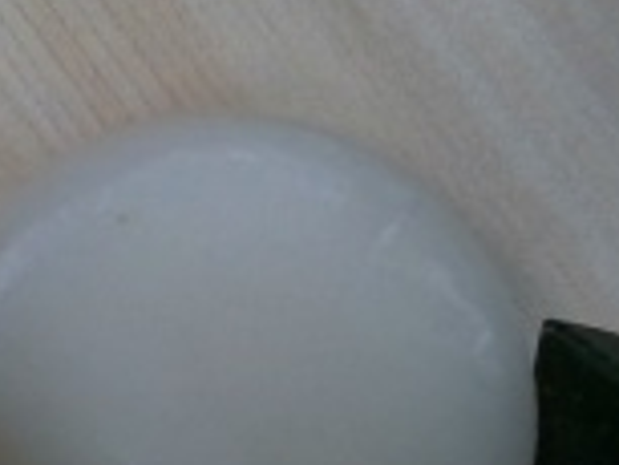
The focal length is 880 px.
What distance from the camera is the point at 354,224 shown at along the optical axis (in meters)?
0.076

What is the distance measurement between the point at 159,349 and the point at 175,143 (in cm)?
1.8

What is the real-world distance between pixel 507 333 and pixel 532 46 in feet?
0.179

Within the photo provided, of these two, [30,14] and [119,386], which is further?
[30,14]

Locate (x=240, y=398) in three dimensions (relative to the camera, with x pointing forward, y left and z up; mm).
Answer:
(73, 6, -14)

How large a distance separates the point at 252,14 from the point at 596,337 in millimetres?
57

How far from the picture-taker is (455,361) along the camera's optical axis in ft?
0.257

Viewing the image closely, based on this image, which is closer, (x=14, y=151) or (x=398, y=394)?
(x=398, y=394)

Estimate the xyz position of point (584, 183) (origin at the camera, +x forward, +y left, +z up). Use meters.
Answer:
(0.126, -0.035, 0.006)

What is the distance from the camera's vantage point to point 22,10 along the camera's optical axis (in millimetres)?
112

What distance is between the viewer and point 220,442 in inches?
2.90

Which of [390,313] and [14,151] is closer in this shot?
[390,313]

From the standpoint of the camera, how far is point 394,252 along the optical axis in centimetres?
7.7

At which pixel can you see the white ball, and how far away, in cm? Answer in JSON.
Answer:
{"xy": [224, 422], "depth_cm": 7.3}

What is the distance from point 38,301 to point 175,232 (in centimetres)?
1.3

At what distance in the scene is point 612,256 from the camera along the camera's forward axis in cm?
12.8

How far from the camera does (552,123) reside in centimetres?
12.5

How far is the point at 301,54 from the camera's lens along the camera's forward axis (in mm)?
119
